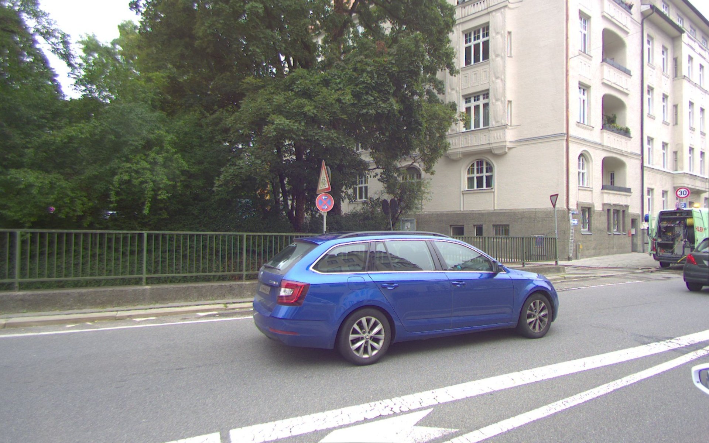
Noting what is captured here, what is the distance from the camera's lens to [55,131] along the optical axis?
1010 cm

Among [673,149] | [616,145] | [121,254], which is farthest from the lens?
[673,149]

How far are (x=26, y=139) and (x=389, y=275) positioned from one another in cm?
1337

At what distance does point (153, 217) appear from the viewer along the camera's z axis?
12.0 meters

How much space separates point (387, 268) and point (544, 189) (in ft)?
63.7

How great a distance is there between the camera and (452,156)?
932 inches

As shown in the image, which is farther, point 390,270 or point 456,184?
point 456,184

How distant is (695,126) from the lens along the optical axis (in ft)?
100.0

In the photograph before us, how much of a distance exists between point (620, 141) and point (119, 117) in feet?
90.4

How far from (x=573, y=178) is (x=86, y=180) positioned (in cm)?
2266

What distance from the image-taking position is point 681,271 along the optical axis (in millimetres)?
9396

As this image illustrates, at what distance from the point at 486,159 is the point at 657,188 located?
51.0 feet

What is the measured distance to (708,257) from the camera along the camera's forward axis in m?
8.85

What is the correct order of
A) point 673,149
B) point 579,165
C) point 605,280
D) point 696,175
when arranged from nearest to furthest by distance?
point 605,280, point 579,165, point 673,149, point 696,175

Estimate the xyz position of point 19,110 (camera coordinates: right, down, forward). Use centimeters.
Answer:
(-947, -307, 1019)

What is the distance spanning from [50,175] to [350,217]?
11.9 m

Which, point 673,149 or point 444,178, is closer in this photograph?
point 444,178

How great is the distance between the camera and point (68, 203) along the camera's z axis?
10.5 meters

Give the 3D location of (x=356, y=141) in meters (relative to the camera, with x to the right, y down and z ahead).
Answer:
(-0.03, -2.35, 10.80)

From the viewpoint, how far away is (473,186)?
909 inches

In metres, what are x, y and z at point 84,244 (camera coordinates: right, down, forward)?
(-8.70, 0.63, 11.61)

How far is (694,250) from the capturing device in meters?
9.21

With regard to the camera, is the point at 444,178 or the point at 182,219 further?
the point at 444,178
